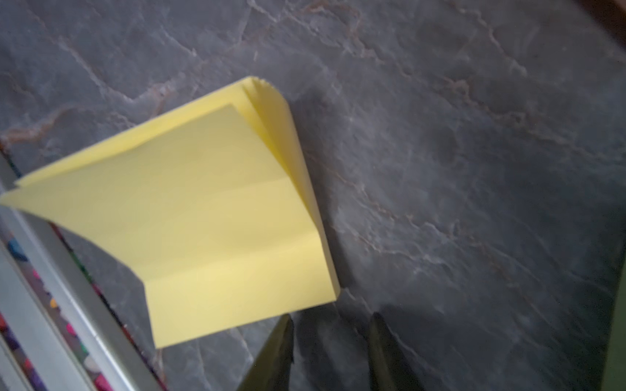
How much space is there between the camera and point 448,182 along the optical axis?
9.3cm

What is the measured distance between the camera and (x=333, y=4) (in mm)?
105

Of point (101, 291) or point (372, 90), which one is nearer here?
point (372, 90)

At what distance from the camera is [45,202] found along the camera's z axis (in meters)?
0.088

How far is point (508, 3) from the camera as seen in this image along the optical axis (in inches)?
3.52

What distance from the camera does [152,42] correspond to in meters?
0.124

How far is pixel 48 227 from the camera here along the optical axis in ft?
0.454

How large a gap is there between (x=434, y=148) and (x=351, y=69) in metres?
0.046

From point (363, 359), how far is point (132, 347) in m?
0.113

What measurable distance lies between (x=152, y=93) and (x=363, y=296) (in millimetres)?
130

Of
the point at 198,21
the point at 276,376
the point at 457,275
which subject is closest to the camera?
the point at 276,376

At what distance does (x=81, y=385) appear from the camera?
0.130m

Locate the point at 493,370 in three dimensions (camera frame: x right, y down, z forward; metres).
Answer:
(0.066, 0.060, 0.088)

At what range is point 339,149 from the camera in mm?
102

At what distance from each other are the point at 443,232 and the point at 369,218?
28mm

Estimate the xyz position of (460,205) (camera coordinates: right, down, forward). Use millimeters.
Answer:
(57, 3, 91)

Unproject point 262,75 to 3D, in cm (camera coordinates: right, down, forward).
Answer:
(-2.2, -5.0, 11.0)

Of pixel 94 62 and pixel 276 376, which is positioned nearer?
pixel 276 376

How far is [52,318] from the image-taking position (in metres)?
0.137

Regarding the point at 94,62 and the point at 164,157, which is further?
the point at 94,62

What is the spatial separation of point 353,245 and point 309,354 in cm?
4.5

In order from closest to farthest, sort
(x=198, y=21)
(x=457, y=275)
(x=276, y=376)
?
(x=276, y=376)
(x=457, y=275)
(x=198, y=21)

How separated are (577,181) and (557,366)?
62 mm
